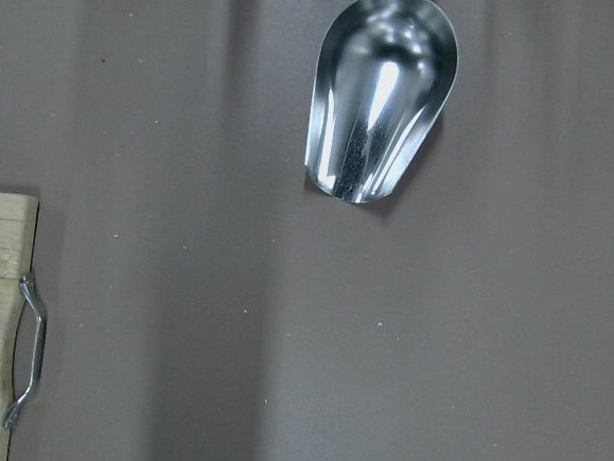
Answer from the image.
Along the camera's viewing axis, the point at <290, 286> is 37.4cm out.
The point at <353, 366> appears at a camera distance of 36.8cm.
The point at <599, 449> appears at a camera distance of 35.8cm.
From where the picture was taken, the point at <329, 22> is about 39.0cm away.
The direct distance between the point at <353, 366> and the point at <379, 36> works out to 24.2cm.
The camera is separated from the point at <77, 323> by 37.6cm.
